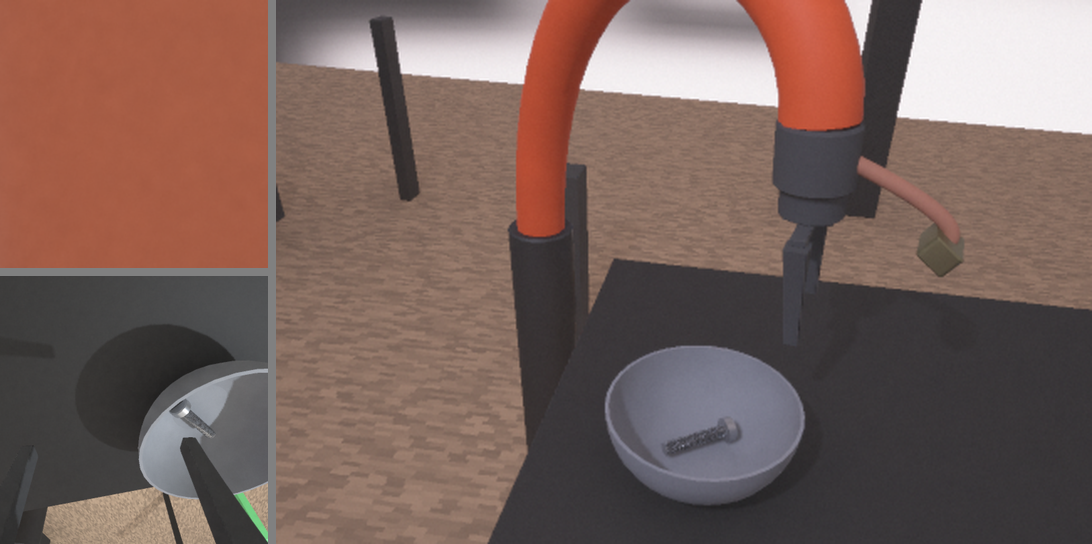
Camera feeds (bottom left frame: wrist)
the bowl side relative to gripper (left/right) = right
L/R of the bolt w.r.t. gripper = right
